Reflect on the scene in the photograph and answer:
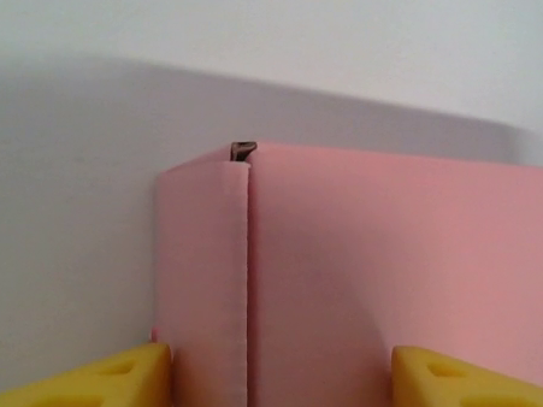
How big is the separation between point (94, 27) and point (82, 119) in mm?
20

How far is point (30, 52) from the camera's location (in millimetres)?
94

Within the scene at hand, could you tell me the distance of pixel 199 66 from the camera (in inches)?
4.45

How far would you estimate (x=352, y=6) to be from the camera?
0.457ft

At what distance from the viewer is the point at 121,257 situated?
10.3 centimetres

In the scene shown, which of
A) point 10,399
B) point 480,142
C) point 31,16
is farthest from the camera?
point 480,142

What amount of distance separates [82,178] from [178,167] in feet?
0.067

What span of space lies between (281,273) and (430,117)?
102 millimetres

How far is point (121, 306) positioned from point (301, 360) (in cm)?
4.4

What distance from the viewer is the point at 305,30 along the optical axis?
130 mm

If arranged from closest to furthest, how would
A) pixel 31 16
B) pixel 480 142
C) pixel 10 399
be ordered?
pixel 10 399 < pixel 31 16 < pixel 480 142

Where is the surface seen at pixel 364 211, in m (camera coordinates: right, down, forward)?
(0.018, 0.001, 0.090)

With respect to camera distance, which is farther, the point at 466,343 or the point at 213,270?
the point at 466,343

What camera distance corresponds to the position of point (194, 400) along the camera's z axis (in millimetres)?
86

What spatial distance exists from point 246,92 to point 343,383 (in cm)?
7.3

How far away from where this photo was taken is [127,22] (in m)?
0.104

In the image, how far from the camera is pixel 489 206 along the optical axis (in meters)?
0.109

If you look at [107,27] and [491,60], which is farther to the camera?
[491,60]

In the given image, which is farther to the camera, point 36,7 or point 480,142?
point 480,142

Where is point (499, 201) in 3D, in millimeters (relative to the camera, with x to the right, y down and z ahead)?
(54, 0, 111)

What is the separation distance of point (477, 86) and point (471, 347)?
108 millimetres

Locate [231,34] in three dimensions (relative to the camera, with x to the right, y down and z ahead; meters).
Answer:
(-0.010, -0.042, 0.118)

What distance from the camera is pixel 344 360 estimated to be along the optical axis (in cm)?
8.6
